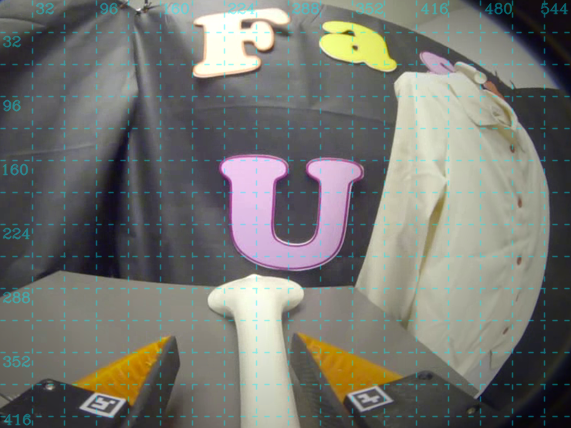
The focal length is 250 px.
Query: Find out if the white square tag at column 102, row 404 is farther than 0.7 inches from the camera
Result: Yes.
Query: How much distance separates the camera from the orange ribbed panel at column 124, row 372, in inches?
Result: 3.0
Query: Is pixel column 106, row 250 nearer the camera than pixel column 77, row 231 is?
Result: No.
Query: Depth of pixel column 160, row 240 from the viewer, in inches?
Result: 20.7
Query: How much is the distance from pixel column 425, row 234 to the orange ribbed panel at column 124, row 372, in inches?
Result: 11.3
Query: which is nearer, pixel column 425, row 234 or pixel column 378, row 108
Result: pixel column 425, row 234
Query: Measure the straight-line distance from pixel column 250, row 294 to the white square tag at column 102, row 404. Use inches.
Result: 7.3
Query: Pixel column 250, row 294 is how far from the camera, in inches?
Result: 8.9
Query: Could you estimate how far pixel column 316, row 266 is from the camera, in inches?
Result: 22.1
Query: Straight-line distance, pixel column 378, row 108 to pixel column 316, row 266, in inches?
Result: 18.9
